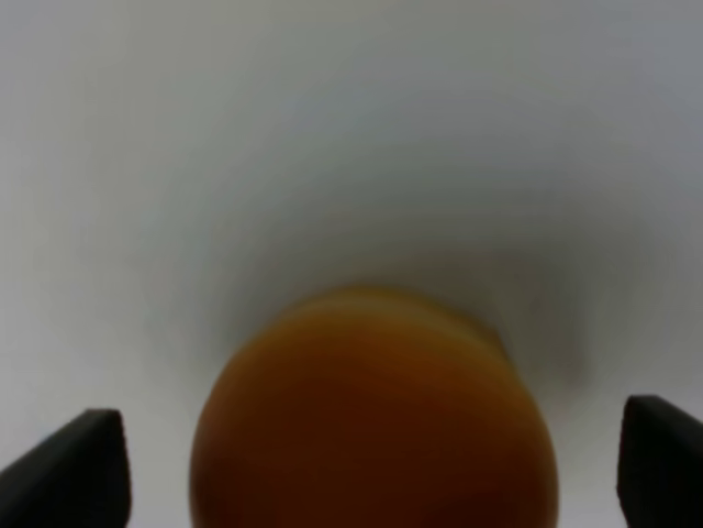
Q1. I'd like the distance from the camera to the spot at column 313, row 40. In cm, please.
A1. It's about 13.2 centimetres away.

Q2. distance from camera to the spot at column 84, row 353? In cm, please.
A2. The depth is 15.4 centimetres.

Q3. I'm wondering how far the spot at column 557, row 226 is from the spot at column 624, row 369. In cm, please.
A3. About 3.5 centimetres apart.

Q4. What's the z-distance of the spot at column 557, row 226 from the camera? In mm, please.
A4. It's about 139 millimetres away.

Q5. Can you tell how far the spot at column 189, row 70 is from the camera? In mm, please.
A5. The spot at column 189, row 70 sits about 135 millimetres away.

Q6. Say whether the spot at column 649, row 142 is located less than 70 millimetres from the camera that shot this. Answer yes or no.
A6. no

